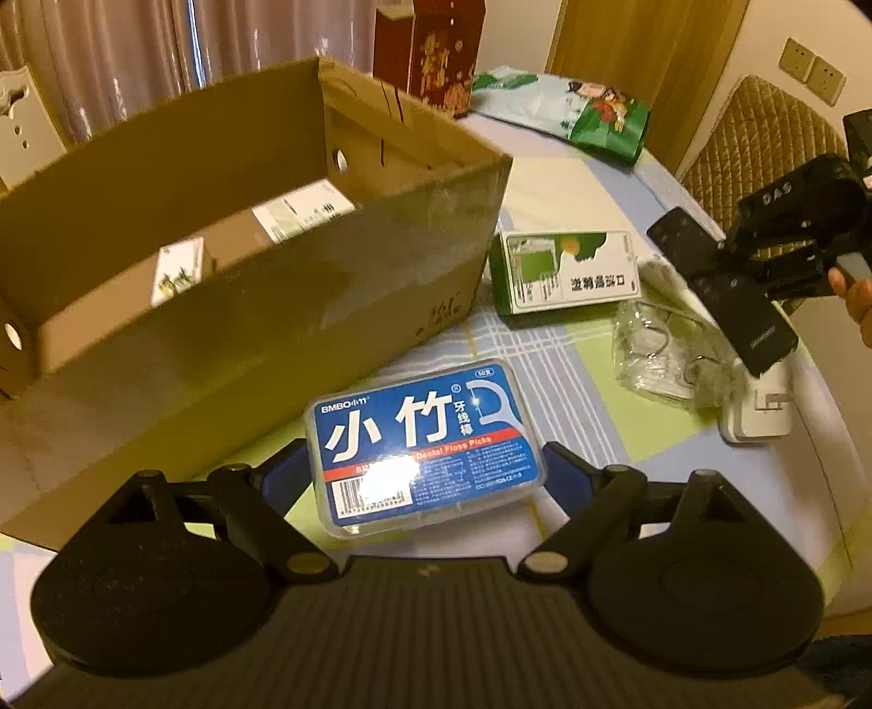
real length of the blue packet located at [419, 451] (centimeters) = 7.0
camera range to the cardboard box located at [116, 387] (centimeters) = 11.9
